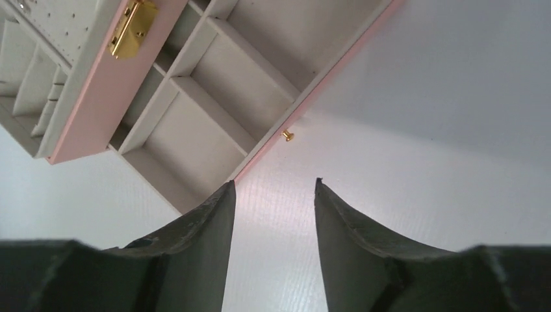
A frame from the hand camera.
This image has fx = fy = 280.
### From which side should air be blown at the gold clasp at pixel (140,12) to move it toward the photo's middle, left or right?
left

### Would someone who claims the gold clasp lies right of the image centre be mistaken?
yes

